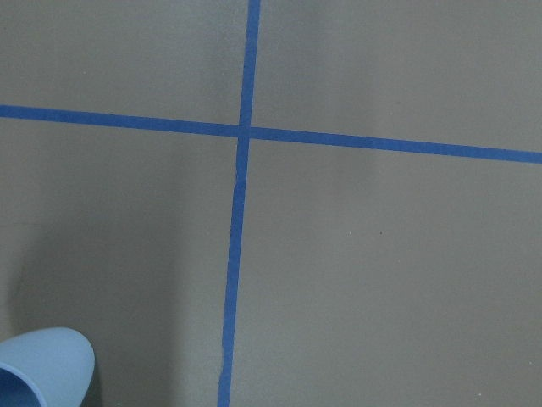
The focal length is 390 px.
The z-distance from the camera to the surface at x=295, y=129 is 34 centimeters.
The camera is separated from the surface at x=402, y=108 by 35 centimeters.
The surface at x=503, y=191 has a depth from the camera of 36 centimeters.
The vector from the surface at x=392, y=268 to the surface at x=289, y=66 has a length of 20 centimeters.
